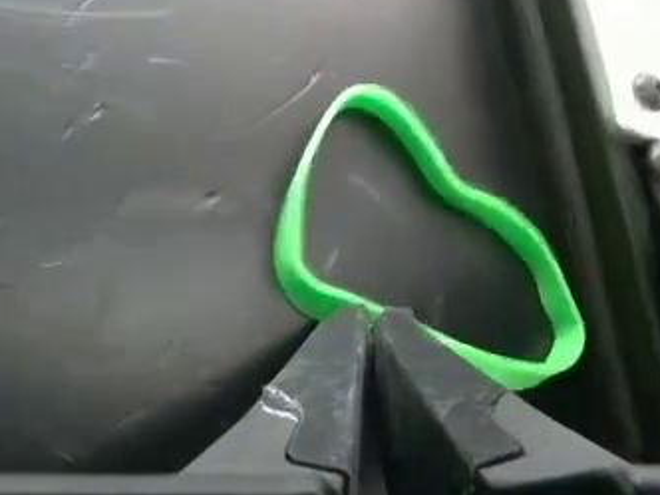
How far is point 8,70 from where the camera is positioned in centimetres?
9.1

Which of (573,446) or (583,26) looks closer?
(573,446)

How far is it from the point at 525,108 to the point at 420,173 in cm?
3.3

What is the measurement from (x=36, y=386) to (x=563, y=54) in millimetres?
114

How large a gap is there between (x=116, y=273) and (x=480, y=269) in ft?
0.213

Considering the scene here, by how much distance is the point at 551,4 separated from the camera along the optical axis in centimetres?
13.3

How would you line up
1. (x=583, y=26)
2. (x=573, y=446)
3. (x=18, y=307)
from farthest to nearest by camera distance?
(x=583, y=26), (x=18, y=307), (x=573, y=446)

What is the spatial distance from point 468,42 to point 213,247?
7.2 cm

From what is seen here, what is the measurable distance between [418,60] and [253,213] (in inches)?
1.93

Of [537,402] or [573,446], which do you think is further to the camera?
[537,402]

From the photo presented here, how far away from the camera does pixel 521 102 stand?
0.446 ft

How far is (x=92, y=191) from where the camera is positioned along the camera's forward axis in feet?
0.304

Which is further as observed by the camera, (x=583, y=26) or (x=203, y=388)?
(x=583, y=26)

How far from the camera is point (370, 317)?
105 millimetres

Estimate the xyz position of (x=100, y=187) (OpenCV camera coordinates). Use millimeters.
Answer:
(-34, -9, 93)

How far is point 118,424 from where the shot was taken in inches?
3.42

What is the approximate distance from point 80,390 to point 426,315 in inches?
2.27

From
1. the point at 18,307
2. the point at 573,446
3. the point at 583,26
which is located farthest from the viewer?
the point at 583,26

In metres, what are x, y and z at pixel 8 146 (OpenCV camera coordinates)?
(-0.045, -0.014, 0.089)

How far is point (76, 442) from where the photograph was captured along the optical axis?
84 millimetres

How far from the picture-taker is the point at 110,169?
9.5 centimetres

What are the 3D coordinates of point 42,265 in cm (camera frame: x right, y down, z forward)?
(-3.9, 0.2, 8.7)

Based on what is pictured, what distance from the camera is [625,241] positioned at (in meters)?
0.122
